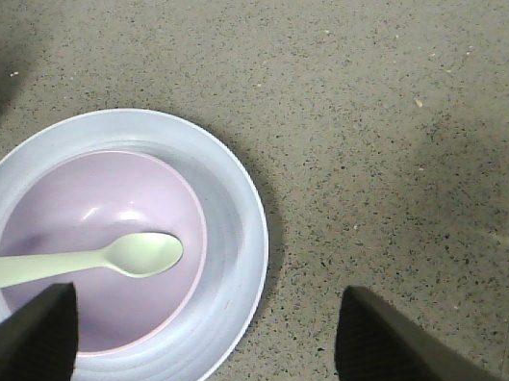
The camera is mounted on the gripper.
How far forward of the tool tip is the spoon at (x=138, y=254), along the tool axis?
Around 19.5 cm
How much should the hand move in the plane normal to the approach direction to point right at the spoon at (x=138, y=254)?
Left: 5.0 cm and down: 8.6 cm
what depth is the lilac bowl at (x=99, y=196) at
Around 35.2 cm
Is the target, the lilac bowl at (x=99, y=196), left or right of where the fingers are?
Left
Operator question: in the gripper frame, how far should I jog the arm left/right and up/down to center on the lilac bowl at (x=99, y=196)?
Left: 8.1 cm and down: 5.5 cm
